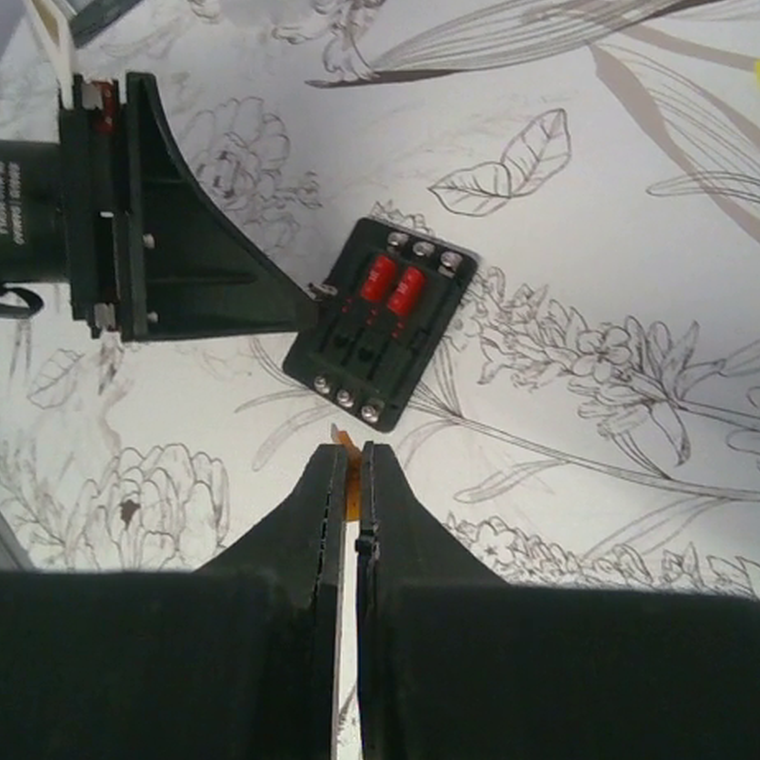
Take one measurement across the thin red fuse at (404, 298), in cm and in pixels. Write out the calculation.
Physical span ≈ 1.9 cm
Edge pixels: (396, 313), (419, 271)
Span in the image = √((419 − 396)² + (313 − 271)²) = 48 px
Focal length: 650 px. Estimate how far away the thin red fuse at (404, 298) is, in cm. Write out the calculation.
Distance = focal length × physical span / span in the image = 650 × 1.9 / 48 = 25.7 cm
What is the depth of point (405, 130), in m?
0.319
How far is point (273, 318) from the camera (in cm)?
28.5
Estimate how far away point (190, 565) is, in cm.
32.9
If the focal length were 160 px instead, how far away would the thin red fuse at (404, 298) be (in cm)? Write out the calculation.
Distance = focal length × physical span / span in the image = 160 × 1.9 / 48 = 6.3 cm
